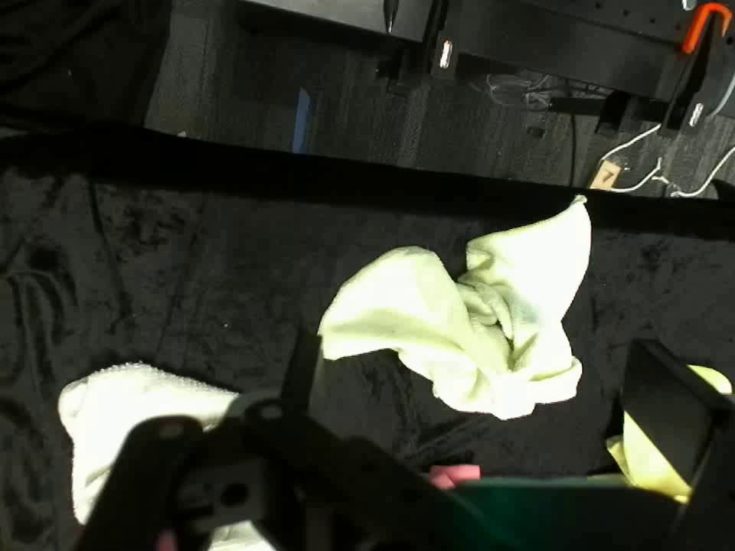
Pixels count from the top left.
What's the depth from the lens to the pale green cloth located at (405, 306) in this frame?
Looks like 0.459 m.
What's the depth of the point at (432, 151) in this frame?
Looks like 1.353 m.
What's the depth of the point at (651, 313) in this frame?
Looks like 0.523 m.
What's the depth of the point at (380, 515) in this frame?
Looks like 0.080 m.
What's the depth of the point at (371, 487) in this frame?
Looks like 0.085 m.
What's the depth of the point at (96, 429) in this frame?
Looks like 0.440 m.
